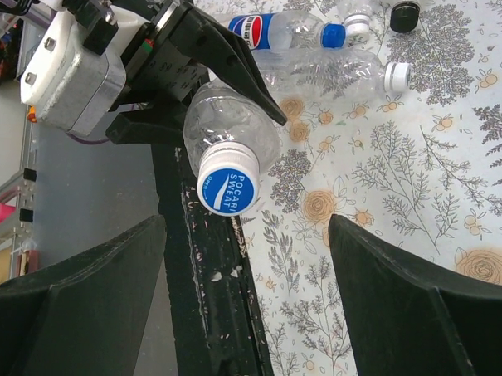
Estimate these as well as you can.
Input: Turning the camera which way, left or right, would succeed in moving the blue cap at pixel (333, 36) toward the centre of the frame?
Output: right
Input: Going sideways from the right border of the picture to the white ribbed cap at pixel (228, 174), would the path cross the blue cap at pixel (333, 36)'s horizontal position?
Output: yes
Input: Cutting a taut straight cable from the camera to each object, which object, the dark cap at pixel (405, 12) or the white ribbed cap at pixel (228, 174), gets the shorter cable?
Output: the white ribbed cap
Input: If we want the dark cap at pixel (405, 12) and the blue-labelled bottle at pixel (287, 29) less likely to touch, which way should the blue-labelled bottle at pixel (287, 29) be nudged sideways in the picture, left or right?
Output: left
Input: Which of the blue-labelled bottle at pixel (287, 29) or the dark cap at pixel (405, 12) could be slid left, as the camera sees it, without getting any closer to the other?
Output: the blue-labelled bottle
